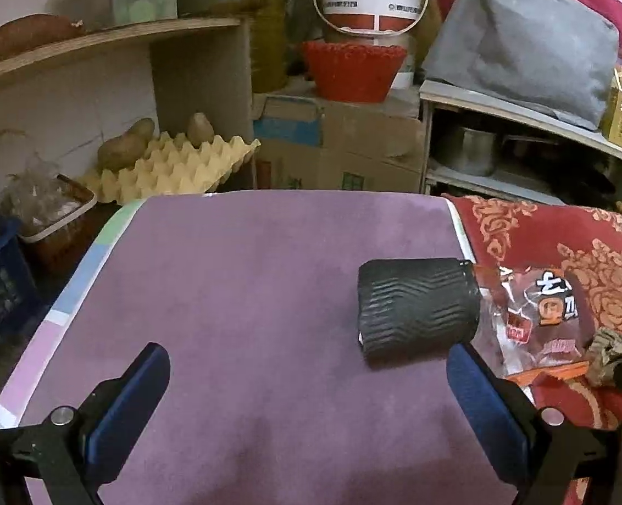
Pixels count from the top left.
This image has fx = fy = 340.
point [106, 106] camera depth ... 57 cm
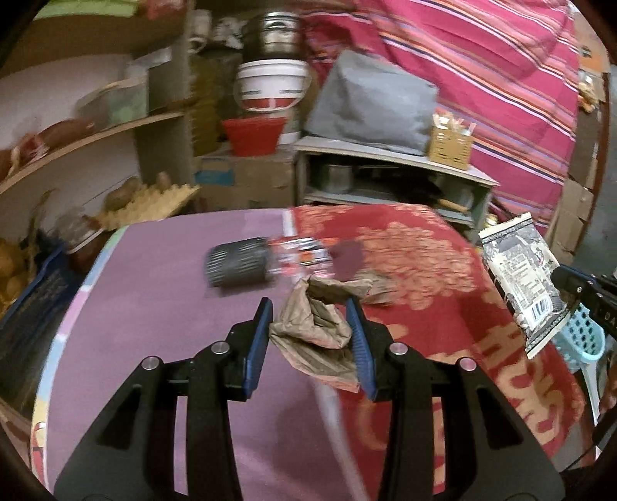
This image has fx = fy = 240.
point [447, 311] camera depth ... 26 cm
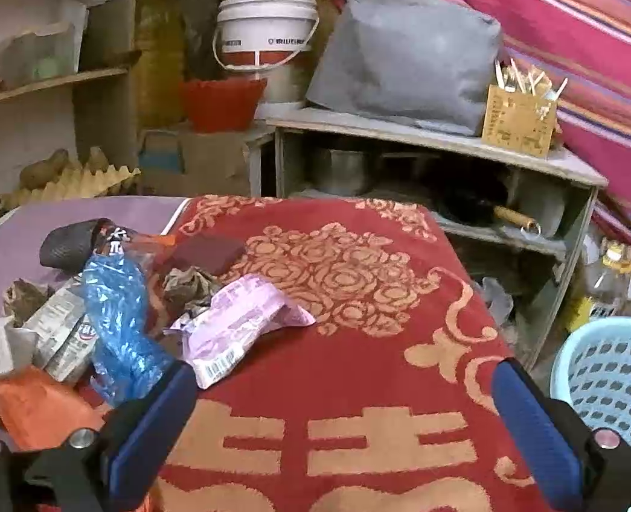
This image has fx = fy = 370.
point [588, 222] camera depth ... 66 cm
